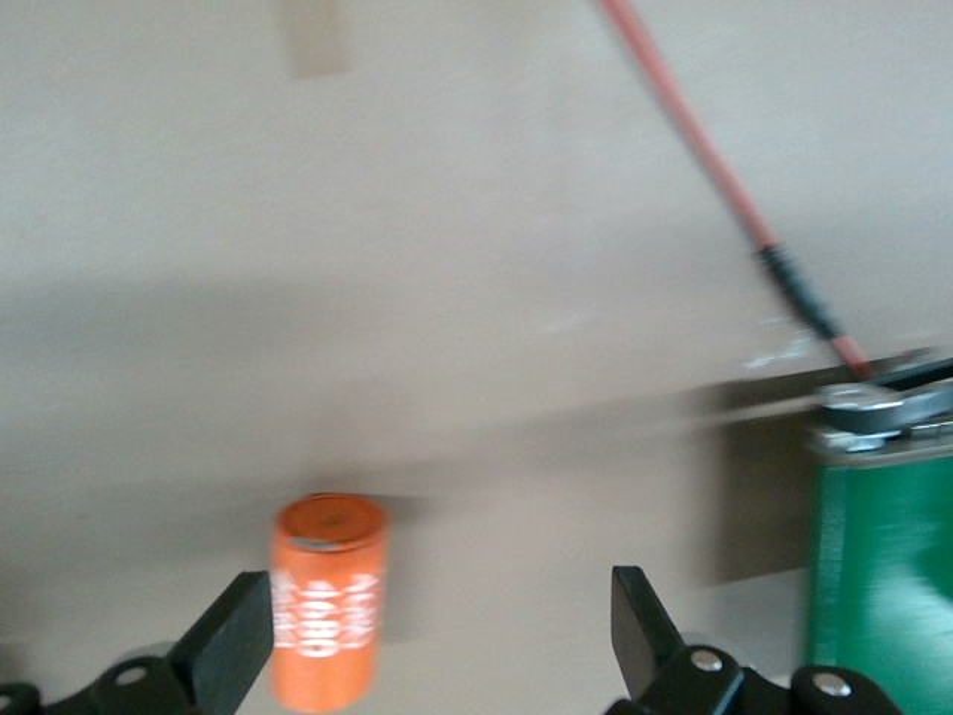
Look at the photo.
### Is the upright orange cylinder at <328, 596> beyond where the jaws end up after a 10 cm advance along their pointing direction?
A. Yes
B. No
B

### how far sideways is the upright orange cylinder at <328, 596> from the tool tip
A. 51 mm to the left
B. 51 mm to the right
A

